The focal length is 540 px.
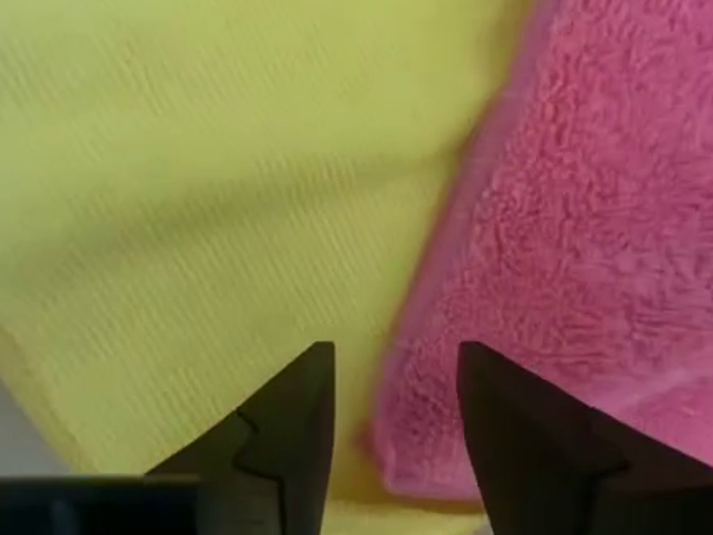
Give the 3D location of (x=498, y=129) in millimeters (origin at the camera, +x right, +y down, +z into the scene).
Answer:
(32, -32, 125)

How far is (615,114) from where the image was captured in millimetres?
132

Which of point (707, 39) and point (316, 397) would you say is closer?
point (316, 397)

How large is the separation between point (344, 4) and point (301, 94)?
2.2 cm

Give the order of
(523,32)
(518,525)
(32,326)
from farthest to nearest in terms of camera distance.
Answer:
(523,32), (32,326), (518,525)

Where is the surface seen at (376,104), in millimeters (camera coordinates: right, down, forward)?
(4, -36, 119)

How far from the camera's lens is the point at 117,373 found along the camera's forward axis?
0.354 feet

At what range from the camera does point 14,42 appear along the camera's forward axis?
0.099m

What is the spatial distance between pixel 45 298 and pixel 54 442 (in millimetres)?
29

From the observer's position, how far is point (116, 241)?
10.6cm

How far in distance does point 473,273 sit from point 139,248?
0.074 m

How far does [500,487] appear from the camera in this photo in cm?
8.6

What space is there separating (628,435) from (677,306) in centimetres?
9.1

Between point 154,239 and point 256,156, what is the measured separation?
27mm

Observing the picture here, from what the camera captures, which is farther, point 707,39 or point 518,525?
point 707,39

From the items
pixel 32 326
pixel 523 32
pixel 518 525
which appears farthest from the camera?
pixel 523 32

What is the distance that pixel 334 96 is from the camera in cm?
11.7

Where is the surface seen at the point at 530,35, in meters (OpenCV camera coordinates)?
(0.040, -0.053, 0.125)

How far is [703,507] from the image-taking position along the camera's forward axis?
0.147 ft

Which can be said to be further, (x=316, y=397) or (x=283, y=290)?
(x=283, y=290)

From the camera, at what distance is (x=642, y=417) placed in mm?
149

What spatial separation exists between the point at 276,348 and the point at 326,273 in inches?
0.76

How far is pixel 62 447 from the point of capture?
107 mm
